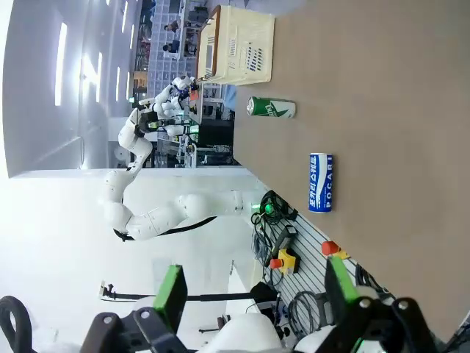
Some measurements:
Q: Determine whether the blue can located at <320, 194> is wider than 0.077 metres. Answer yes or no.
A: No.
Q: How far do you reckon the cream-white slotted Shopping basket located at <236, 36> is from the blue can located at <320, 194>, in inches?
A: 22.9 inches.
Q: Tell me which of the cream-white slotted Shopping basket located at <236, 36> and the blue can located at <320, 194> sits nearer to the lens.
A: The blue can.
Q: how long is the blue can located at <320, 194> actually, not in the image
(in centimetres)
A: 13.0 centimetres.
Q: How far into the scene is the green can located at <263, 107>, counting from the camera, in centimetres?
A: 70.8 centimetres.
